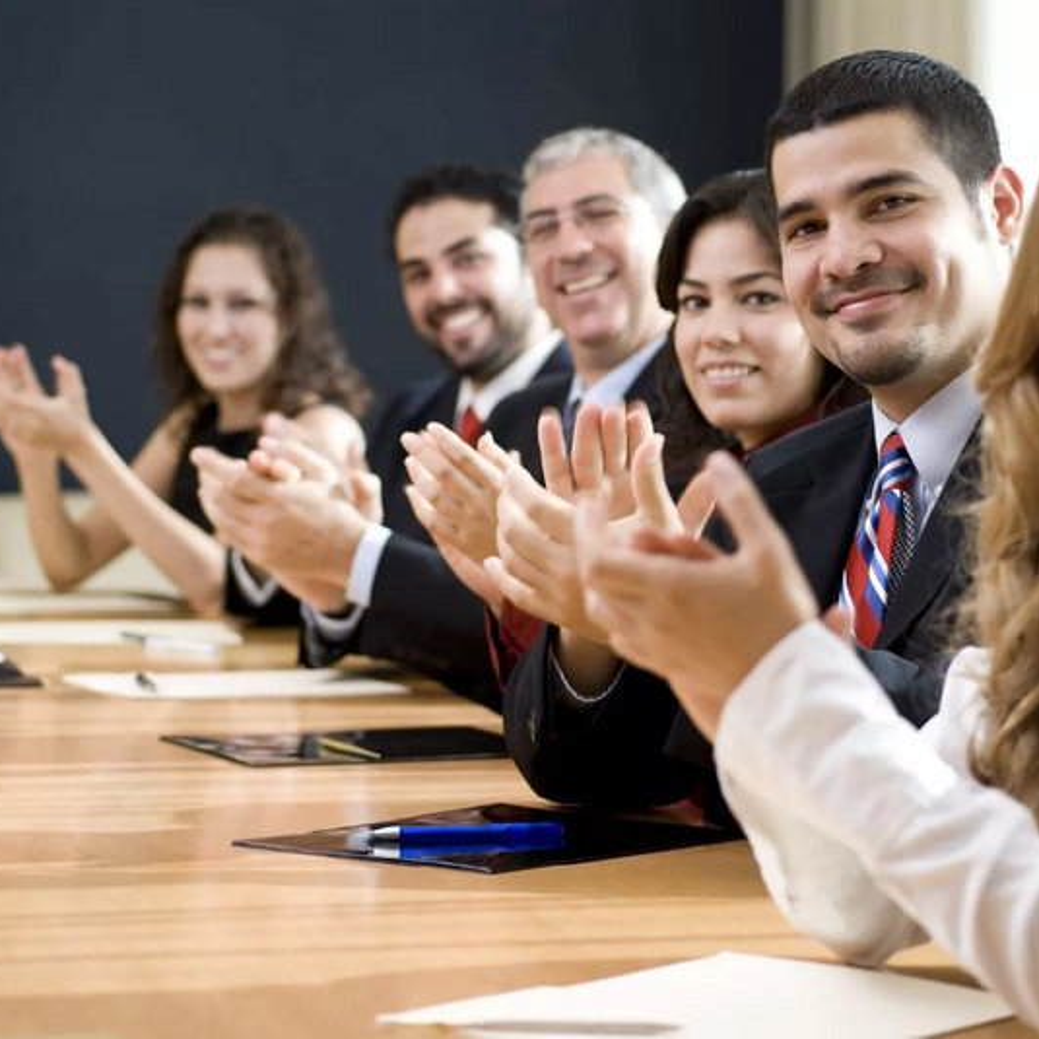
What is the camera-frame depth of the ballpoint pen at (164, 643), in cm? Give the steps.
Edges: (125, 640), (220, 650)
Real size across the line of sight ≈ 16.7 cm
Size in pixels = √((220 − 125)² + (650 − 640)²) = 96 px
Focal length ≈ 1940 px
Distance from the camera = focal length × real size ÷ size in pixels = 1940 × 16.7 ÷ 96 = 337.5 cm
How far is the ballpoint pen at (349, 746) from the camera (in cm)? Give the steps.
Edges: (317, 740), (381, 756)
Real size across the line of sight ≈ 7.6 cm
Size in pixels = √((381 − 317)² + (756 − 740)²) = 66 px
Distance from the camera = focal length × real size ÷ size in pixels = 1940 × 7.6 ÷ 66 = 223.4 cm
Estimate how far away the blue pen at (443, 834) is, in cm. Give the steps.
Edges: (349, 836), (564, 836)
Real size across the line of sight ≈ 19.0 cm
Size in pixels = 564 − 349 = 215 px
Distance from the camera = focal length × real size ÷ size in pixels = 1940 × 19.0 ÷ 215 = 171.4 cm
